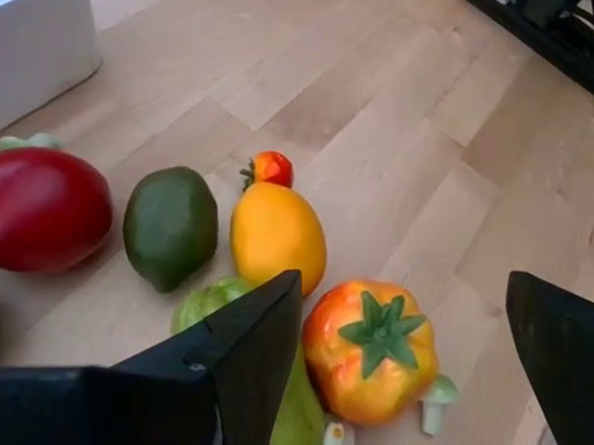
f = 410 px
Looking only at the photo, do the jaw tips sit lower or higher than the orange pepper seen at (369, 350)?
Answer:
Higher
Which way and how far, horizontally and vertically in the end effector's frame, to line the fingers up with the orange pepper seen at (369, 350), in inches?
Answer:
Left: 0.1 inches and down: 3.2 inches
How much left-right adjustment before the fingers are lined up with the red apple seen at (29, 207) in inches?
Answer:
Left: 6.8 inches
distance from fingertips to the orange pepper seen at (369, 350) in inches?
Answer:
4.6 inches
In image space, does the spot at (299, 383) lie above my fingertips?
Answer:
No
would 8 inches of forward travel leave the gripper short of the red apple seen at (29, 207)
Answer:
No
